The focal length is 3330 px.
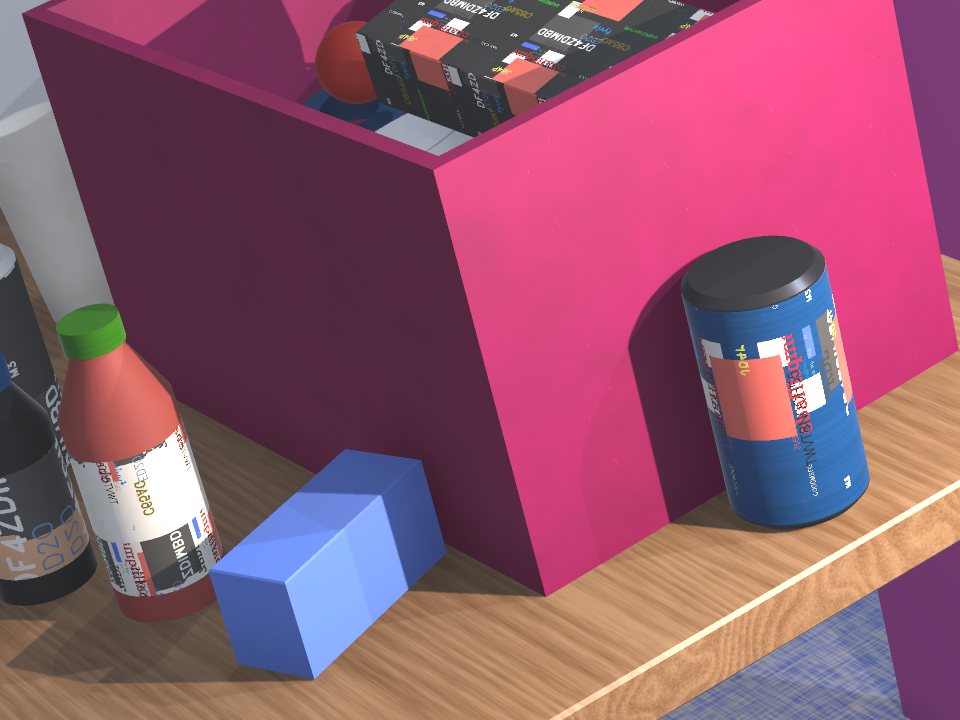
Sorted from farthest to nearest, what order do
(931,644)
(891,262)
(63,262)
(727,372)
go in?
(931,644) → (63,262) → (891,262) → (727,372)

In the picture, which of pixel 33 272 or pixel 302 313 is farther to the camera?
pixel 33 272

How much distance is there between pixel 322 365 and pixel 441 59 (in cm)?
16.0

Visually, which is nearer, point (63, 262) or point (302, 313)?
point (302, 313)

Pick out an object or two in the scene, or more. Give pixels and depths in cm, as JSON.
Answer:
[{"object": "can", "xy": [776, 381], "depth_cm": 148.6}, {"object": "block", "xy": [328, 563], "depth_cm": 150.8}]

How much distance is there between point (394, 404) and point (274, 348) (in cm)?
10.9

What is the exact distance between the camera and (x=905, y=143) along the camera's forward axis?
1.581 m

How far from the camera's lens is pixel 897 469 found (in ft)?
5.092

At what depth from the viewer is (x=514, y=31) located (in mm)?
1578

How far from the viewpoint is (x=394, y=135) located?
5.506 feet

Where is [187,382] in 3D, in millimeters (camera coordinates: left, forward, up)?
(155, 1765, -12)

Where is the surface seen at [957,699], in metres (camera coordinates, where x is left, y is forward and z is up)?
(-0.382, 2.665, -0.271)

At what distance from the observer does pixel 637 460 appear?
60.45 inches

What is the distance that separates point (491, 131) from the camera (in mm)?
1447

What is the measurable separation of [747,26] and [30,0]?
31.34 inches

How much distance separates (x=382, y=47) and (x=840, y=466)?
30.3 cm

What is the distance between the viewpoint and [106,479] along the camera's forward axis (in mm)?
1551

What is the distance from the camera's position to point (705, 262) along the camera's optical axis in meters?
1.510
